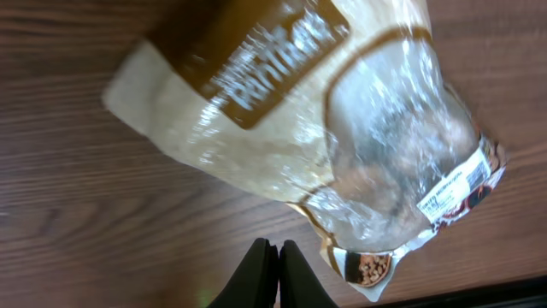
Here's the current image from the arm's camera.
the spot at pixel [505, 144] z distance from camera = 0.20 metres
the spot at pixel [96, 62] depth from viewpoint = 0.13 metres
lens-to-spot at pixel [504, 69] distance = 0.17 metres
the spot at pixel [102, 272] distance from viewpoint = 0.22 metres
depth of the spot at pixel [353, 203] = 0.17 metres
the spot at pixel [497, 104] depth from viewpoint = 0.18 metres
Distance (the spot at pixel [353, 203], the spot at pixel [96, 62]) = 0.16 metres
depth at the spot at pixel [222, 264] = 0.23 metres
